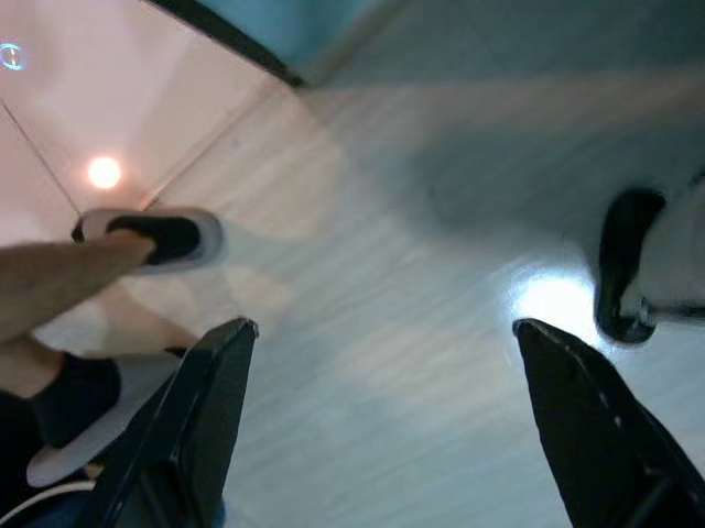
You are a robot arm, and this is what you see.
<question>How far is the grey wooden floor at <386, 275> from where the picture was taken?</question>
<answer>63.9 cm.</answer>
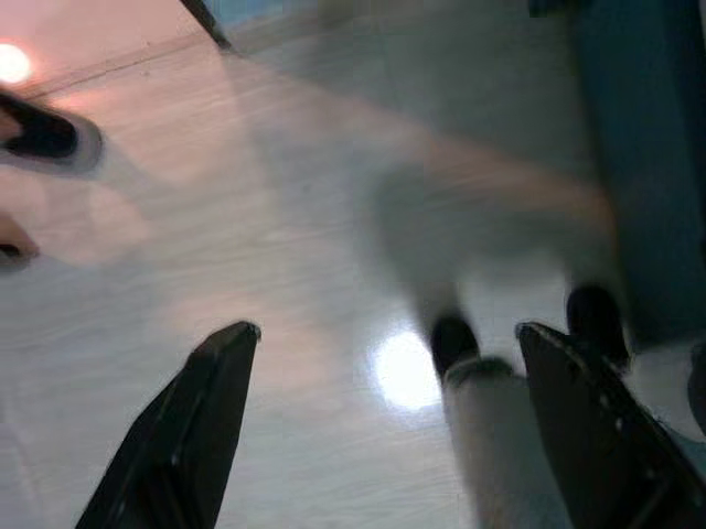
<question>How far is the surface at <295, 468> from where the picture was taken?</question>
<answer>67.9 cm.</answer>
